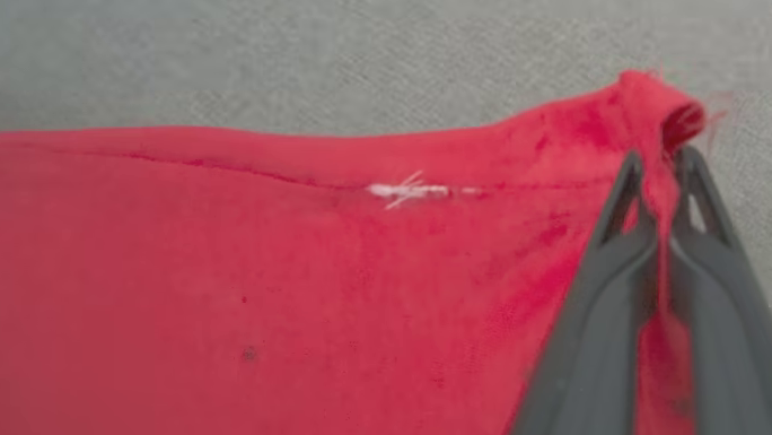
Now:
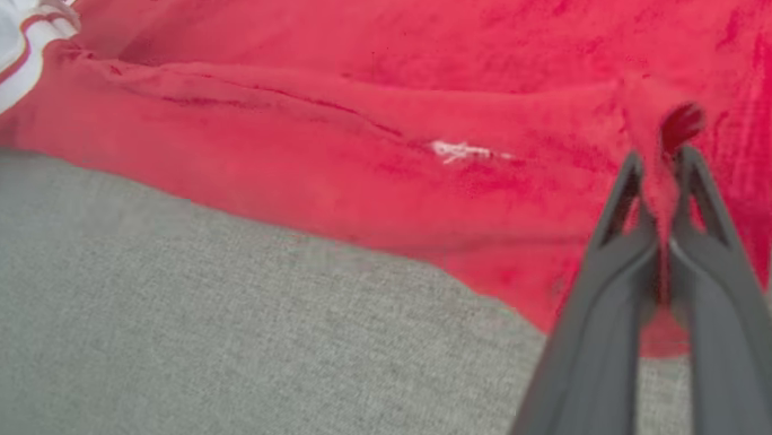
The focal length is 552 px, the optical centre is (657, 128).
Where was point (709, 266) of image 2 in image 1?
on the gripper
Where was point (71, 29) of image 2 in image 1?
out of view
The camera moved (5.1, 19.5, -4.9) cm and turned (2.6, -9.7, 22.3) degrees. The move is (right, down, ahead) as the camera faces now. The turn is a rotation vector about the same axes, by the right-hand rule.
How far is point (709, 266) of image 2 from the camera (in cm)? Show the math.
Same point in image 1: it moves with the camera, so can't triangulate
Depth ≈ 7.8 cm
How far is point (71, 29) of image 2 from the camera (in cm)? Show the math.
Same point in image 1: out of view, so can't triangulate
Depth ≈ 24.0 cm
